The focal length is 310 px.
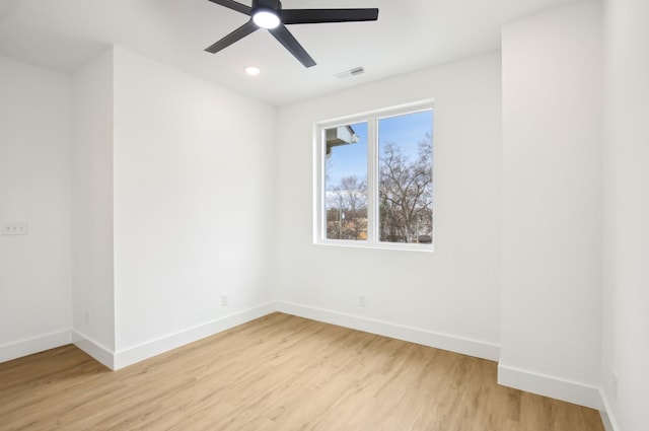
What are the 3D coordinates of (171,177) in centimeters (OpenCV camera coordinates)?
(-149, -37, 302)

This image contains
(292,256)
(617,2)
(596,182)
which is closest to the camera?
(617,2)

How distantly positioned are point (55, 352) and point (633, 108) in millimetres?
4636

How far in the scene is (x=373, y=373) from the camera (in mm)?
2523

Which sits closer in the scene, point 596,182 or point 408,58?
point 596,182

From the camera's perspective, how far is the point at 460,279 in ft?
9.40

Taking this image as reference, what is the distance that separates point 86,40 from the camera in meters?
2.50

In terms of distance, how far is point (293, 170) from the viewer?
4.04 m

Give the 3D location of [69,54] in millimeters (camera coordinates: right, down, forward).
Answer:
(-2251, -1423, 2723)

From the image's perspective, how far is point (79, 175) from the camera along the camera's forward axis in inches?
119

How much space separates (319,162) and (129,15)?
2335mm

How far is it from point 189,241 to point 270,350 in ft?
4.45

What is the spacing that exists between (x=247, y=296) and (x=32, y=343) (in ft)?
6.60

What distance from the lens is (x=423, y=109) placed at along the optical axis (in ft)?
10.5

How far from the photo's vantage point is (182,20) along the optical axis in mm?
2270

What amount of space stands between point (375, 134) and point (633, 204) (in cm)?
241

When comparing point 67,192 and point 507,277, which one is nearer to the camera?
point 507,277

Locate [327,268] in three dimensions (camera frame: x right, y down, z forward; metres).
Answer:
(0.03, 0.64, 3.77)

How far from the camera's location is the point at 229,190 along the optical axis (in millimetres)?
3580

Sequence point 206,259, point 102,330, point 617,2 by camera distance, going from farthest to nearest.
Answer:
point 206,259
point 102,330
point 617,2

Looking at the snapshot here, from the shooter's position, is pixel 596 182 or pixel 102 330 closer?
pixel 596 182

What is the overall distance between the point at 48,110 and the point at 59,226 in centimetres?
114

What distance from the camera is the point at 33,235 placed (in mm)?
2908
